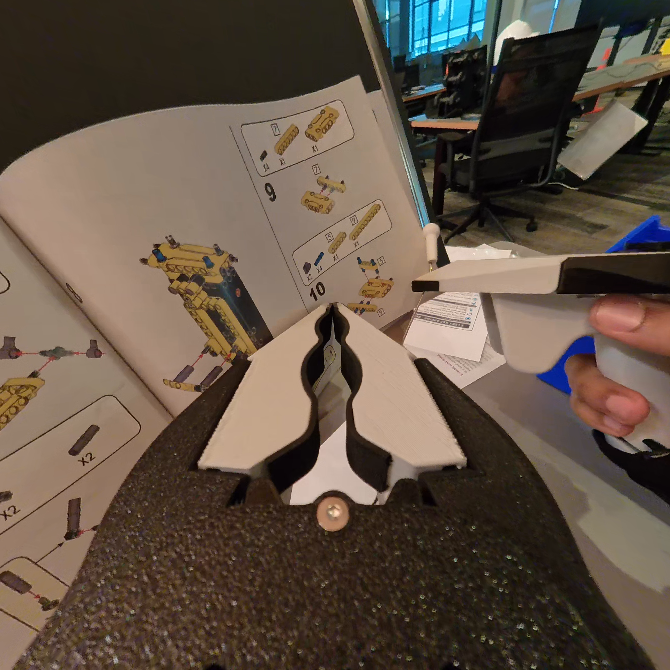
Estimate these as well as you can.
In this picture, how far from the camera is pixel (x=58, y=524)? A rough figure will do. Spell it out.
Ten centimetres
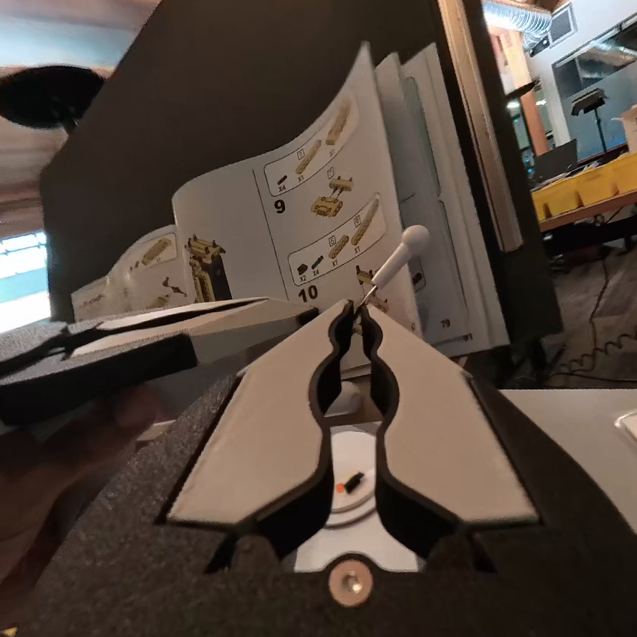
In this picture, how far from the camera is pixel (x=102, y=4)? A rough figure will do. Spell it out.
Two hundred fifty-three centimetres
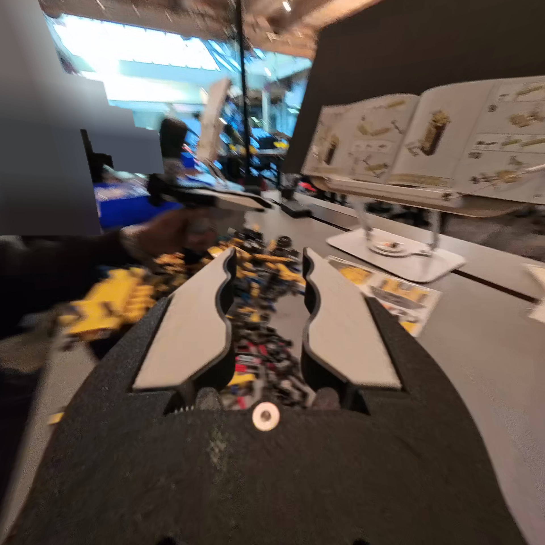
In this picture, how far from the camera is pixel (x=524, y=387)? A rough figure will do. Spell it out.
Twenty-two centimetres
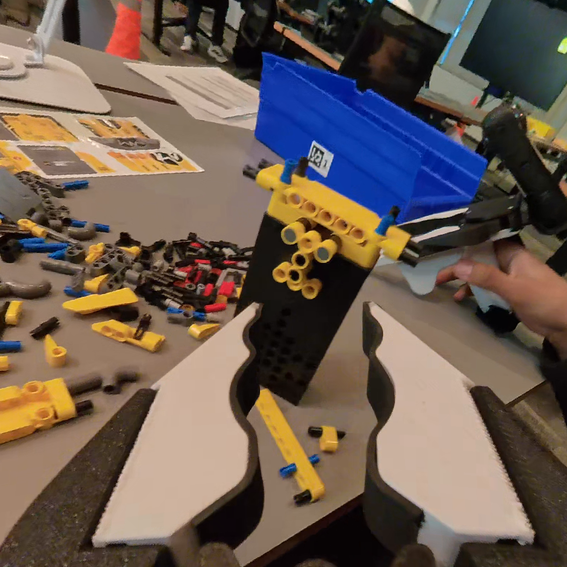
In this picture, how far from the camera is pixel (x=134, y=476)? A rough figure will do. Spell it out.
Seven centimetres
